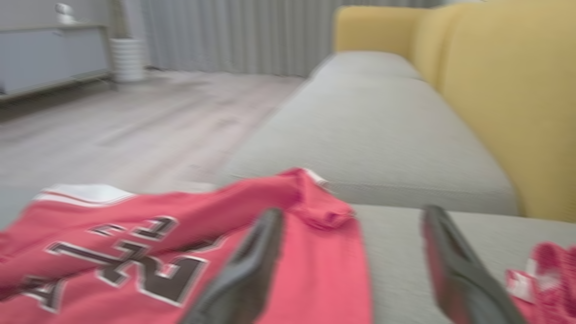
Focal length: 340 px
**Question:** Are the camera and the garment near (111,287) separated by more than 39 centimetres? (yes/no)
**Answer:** No.

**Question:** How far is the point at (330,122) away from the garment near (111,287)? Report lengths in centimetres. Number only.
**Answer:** 59.7

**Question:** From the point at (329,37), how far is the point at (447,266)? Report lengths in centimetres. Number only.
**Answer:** 369.5

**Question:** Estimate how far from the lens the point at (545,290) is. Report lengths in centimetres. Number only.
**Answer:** 23.3

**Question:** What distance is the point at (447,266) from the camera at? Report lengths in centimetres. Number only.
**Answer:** 7.7

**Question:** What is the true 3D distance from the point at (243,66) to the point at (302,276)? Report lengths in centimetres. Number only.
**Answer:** 377.3

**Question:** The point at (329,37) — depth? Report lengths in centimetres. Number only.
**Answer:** 352.5

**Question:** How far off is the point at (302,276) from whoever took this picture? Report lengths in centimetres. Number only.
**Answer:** 28.3

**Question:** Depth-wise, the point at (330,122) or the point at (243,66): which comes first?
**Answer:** point at (330,122)

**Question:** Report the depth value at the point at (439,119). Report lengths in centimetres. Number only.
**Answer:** 82.9

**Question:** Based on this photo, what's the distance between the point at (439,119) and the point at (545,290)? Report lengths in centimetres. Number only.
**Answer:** 65.6

